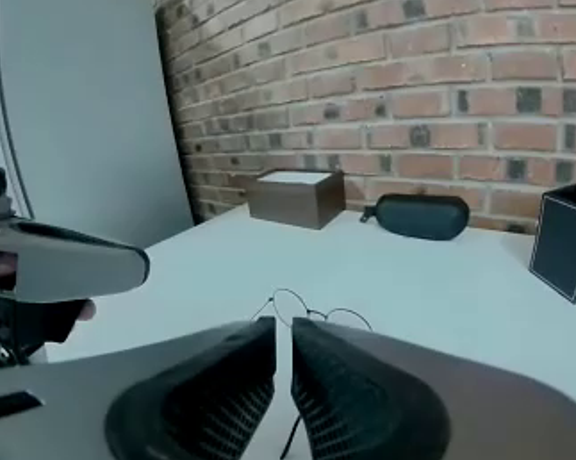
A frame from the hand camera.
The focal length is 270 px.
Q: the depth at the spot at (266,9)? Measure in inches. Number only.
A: 20.0
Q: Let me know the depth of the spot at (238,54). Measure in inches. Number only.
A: 24.2
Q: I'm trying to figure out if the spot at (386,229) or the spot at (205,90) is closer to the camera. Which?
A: spot at (386,229)
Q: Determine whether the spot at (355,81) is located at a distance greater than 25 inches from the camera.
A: No
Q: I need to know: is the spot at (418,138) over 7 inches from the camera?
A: Yes
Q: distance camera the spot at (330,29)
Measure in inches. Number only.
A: 17.8
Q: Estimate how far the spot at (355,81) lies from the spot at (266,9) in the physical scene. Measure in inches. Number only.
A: 11.6
